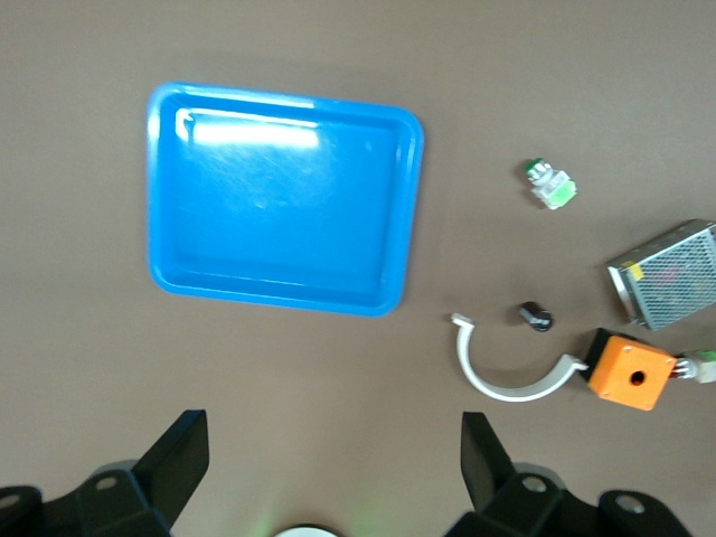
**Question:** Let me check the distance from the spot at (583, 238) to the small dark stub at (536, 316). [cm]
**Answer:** 12.3 cm

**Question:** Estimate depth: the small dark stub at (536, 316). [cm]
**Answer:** 55.9 cm

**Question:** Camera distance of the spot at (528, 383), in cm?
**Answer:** 62.5 cm

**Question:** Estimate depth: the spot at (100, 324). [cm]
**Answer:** 61.4 cm

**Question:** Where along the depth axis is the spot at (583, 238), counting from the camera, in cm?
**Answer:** 57.3 cm

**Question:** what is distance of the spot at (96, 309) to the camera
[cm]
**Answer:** 60.8 cm

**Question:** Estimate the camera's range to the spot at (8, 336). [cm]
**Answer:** 61.9 cm

